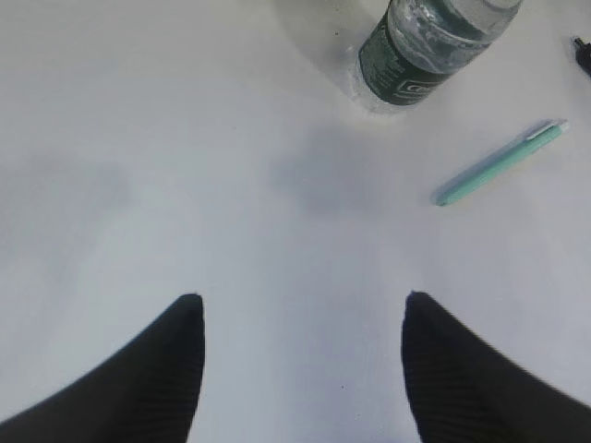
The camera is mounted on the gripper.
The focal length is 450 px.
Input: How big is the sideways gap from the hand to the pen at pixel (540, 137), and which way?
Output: 18.8 centimeters to the right
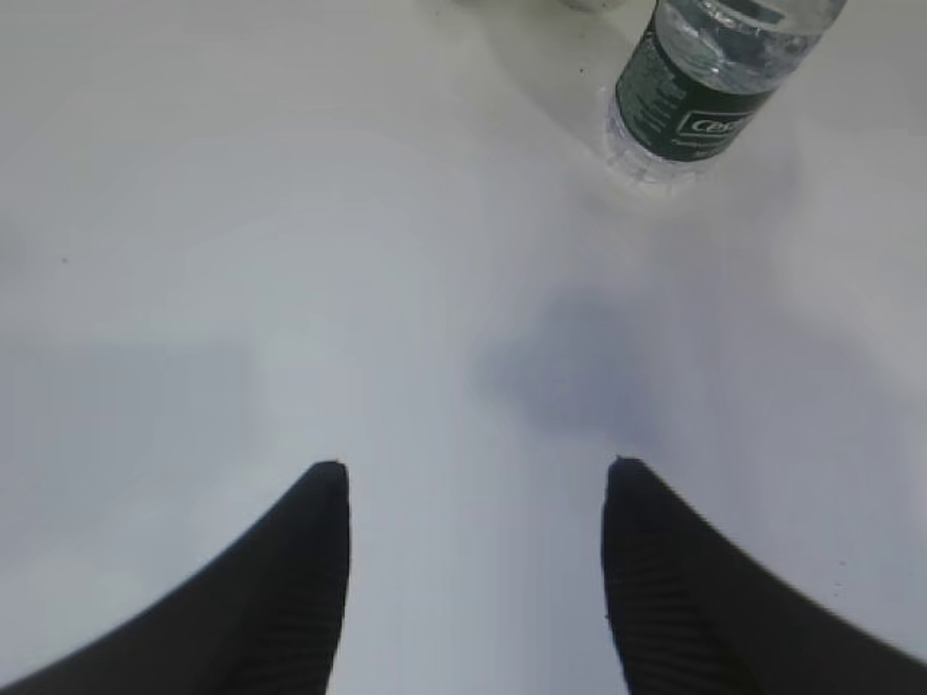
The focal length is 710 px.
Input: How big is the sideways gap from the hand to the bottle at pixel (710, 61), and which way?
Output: 8.8 centimeters to the right
